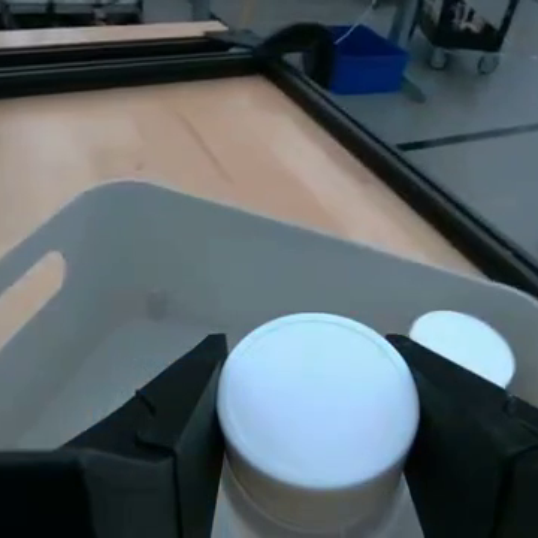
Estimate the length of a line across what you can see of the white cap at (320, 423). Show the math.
Real span ≈ 3.1 cm
Edges: (220, 423), (417, 423)
Span in the image = 417 − 220 = 197 px
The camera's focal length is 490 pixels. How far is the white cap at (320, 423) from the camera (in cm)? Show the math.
Depth = focal length × real span / span in the image = 490 × 3.1 / 197 = 7.7 cm
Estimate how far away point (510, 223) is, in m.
1.866
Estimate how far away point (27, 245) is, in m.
0.174
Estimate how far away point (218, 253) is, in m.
0.215
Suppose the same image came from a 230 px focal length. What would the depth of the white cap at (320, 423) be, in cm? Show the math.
Depth = focal length × real span / span in the image = 230 × 3.1 / 197 = 3.6 cm
